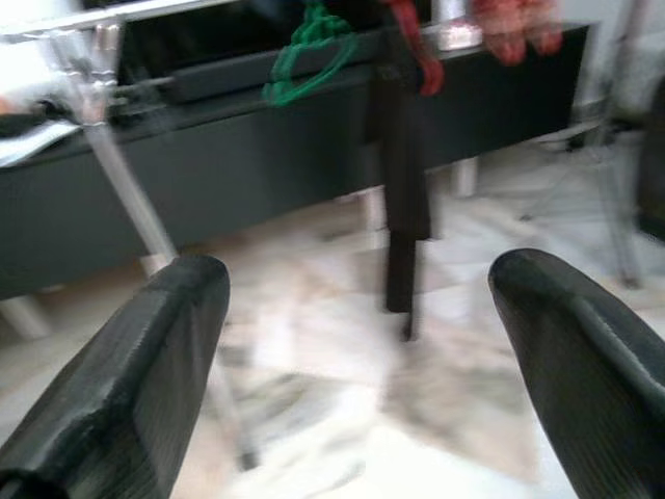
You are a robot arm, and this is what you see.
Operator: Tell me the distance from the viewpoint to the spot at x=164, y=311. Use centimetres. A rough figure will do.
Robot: 7 cm.
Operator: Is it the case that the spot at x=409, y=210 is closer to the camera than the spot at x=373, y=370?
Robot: Yes.
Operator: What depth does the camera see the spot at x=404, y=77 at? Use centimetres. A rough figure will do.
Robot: 76 cm.
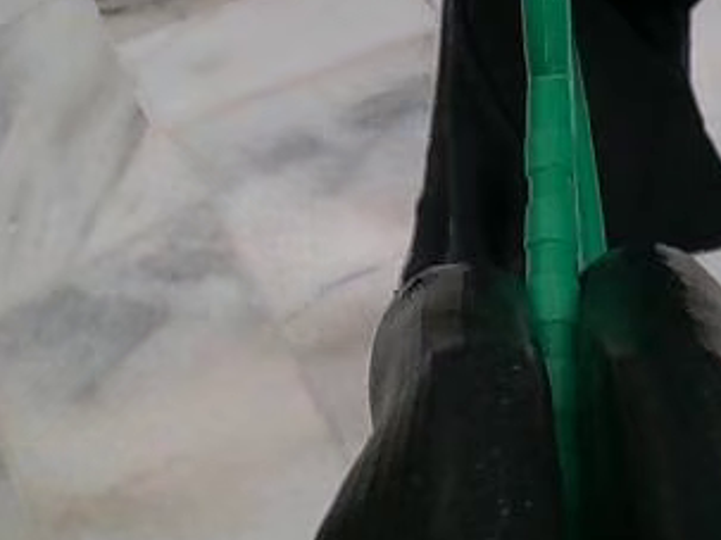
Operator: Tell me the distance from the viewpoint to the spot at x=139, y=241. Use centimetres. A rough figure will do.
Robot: 97 cm.
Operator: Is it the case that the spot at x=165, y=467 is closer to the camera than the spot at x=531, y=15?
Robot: No.
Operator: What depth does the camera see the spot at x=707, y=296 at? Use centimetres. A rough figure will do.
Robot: 8 cm.
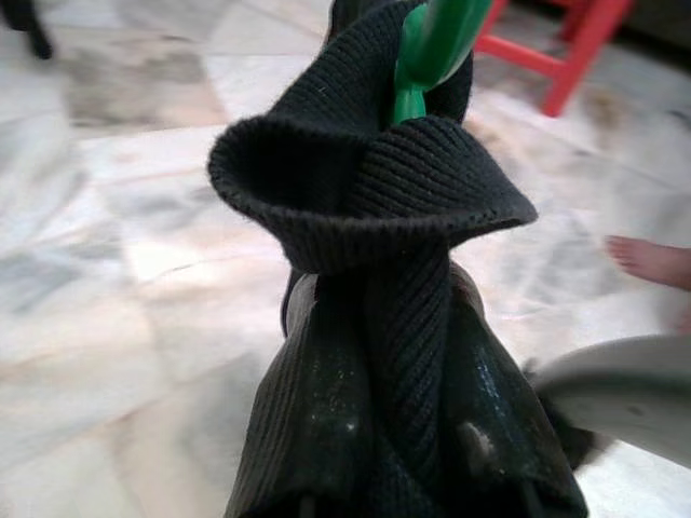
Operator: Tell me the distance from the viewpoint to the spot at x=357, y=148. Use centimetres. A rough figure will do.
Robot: 7 cm.
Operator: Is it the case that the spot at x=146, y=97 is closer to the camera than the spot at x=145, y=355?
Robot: No.
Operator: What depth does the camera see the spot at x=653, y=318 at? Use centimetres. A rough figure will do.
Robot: 95 cm.
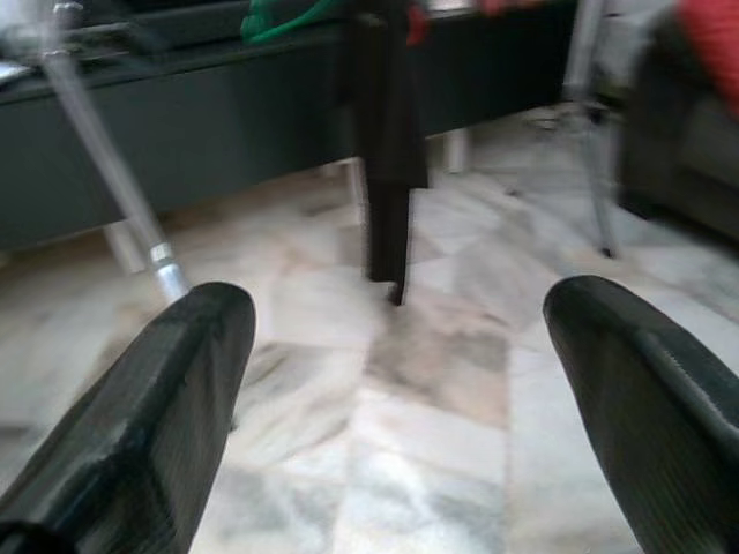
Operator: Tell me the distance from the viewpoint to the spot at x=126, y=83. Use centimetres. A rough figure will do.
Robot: 100 cm.
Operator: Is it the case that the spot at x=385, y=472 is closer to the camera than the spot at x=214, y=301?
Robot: No.
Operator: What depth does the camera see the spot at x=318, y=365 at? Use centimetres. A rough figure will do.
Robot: 106 cm.
